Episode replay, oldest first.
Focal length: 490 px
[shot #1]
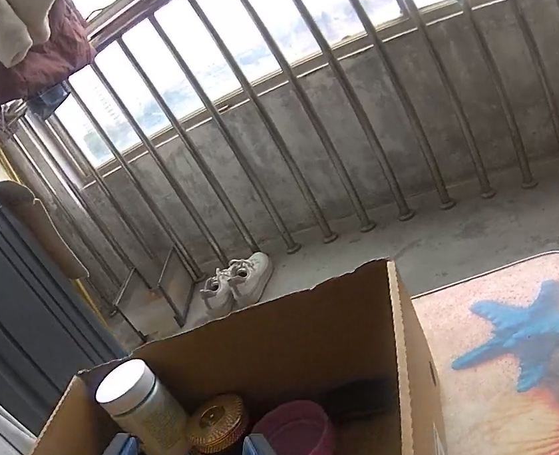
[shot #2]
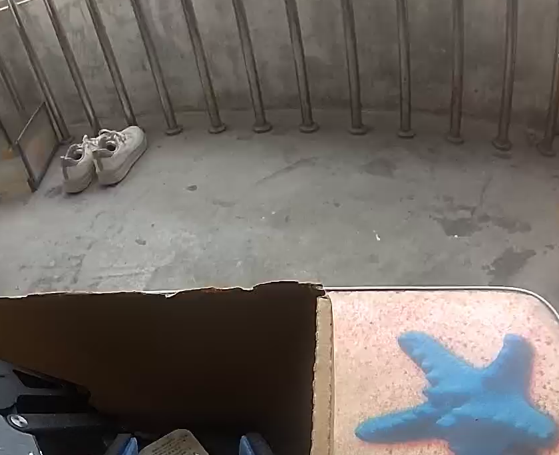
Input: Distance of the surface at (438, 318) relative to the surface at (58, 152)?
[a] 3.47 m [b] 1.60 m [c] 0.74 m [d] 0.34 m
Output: b
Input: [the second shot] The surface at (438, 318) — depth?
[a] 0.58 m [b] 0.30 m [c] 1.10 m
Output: b
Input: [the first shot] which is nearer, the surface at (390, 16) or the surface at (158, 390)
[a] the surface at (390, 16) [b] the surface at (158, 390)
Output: b
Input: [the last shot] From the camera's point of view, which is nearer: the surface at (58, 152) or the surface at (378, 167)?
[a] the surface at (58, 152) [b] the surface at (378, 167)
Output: b
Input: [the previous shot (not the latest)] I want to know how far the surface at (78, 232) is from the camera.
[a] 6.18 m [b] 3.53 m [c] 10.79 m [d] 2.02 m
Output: d
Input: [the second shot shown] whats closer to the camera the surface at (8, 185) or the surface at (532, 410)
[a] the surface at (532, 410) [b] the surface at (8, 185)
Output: a
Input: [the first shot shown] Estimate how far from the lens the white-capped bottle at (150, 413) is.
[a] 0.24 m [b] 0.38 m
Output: b
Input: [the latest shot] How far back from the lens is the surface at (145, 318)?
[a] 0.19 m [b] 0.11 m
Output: a
